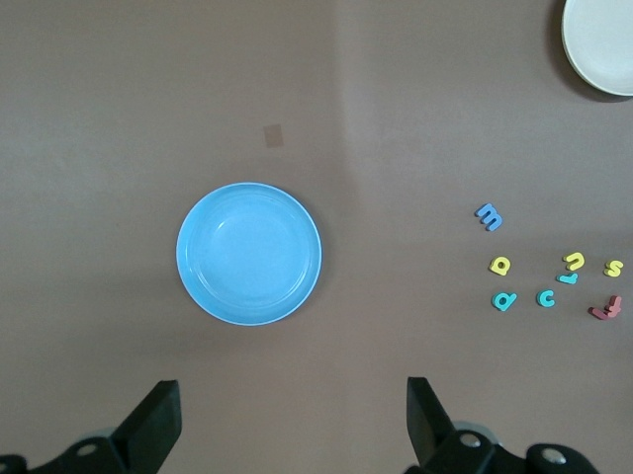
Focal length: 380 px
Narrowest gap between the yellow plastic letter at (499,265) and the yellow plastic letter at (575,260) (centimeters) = 8
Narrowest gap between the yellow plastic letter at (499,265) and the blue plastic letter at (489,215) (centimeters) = 4
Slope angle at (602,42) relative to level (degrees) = 0
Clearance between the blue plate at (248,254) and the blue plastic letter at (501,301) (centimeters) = 26
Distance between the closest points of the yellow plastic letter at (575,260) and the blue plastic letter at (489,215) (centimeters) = 11
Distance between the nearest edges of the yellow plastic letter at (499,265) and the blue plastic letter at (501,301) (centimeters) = 3
